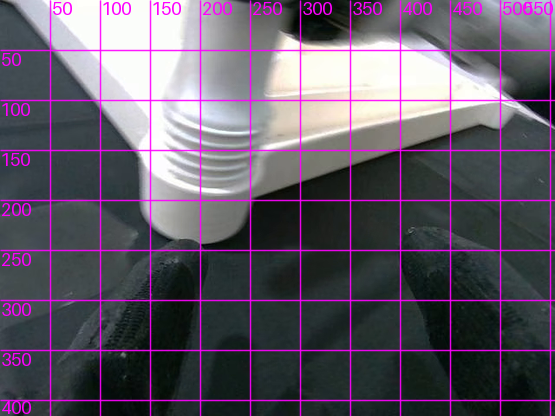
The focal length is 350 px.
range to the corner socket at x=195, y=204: 161 millimeters.
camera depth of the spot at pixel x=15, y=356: 121 millimeters.
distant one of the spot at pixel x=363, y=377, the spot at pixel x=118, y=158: The spot at pixel x=118, y=158.
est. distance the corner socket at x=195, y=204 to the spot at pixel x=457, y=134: 411 millimeters.
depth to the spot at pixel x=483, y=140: 471 millimeters.
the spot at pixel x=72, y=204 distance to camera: 179 millimeters.
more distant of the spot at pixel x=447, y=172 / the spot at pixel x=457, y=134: The spot at pixel x=457, y=134.
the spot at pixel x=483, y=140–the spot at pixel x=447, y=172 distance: 161 millimeters.
